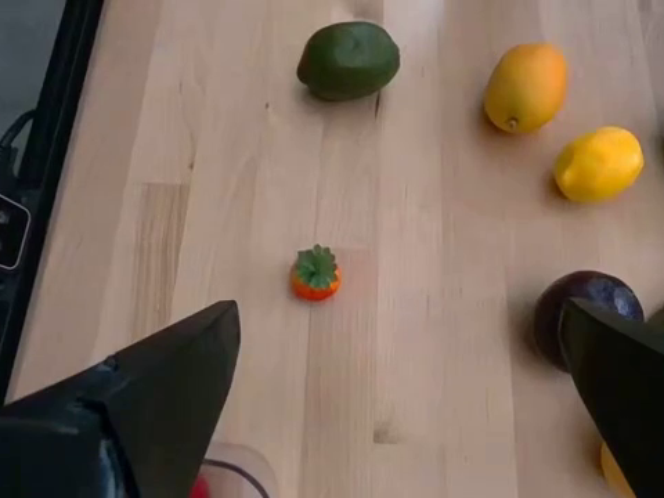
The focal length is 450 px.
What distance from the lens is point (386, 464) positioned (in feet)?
0.954

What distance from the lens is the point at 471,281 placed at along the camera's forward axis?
0.327 meters

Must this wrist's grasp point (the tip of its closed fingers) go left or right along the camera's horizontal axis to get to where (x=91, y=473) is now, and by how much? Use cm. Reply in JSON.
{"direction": "left", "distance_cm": 4.7}

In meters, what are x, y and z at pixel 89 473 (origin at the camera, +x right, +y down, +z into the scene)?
(-0.031, 0.029, 0.059)

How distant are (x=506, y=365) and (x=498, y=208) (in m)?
0.119

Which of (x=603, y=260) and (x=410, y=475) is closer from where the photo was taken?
(x=410, y=475)

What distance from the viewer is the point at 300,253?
311 mm

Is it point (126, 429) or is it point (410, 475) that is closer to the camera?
point (126, 429)

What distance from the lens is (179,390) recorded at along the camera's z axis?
0.082m

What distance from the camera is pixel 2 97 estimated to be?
36.65 inches

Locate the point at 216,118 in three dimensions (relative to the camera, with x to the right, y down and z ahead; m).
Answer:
(-0.090, -0.102, 0.358)

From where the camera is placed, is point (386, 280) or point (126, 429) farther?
point (386, 280)

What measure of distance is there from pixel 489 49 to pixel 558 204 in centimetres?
15.0

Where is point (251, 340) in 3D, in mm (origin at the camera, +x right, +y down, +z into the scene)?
(-55, 63, 310)

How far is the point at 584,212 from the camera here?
345mm

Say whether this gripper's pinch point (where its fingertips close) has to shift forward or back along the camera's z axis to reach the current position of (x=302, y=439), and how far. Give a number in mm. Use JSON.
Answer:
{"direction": "forward", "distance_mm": 185}

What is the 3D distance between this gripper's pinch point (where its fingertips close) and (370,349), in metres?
0.209

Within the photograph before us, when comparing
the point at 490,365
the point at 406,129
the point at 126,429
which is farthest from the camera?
the point at 406,129

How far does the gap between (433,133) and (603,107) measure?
0.154 metres

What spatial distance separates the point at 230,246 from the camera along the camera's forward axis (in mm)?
328

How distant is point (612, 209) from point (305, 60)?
0.876 feet

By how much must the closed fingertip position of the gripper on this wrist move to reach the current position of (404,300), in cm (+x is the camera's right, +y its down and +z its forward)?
(3.6, 1.8, 21.3)

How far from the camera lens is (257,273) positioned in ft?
1.062

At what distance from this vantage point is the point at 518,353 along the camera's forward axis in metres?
0.313

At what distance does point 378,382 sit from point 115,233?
21.3cm

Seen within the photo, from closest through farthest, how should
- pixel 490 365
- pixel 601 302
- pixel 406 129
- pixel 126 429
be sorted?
1. pixel 126 429
2. pixel 601 302
3. pixel 490 365
4. pixel 406 129

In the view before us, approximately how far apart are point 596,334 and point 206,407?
0.267ft
